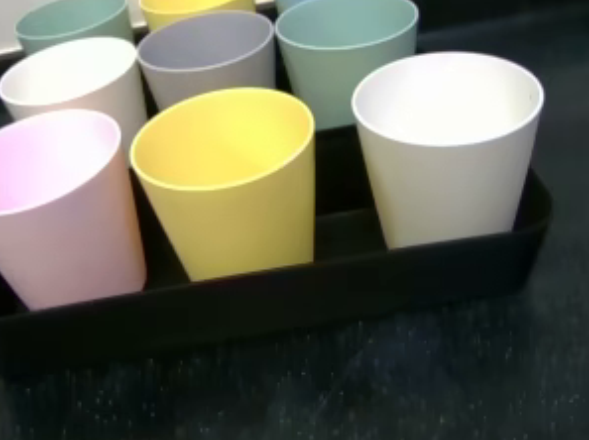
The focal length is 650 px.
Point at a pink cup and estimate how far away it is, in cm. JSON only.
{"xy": [52, 209], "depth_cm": 24.5}
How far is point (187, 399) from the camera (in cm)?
26.4
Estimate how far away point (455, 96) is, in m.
0.282
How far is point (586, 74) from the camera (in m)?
0.419
